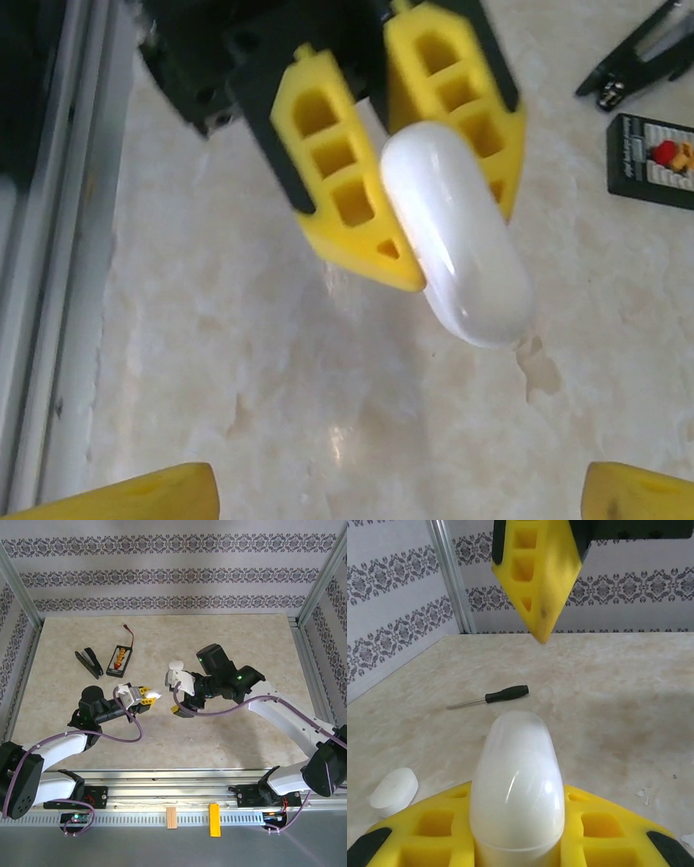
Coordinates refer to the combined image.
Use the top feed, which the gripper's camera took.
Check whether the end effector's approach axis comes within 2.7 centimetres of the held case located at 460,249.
No
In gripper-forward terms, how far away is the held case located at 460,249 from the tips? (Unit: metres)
0.037
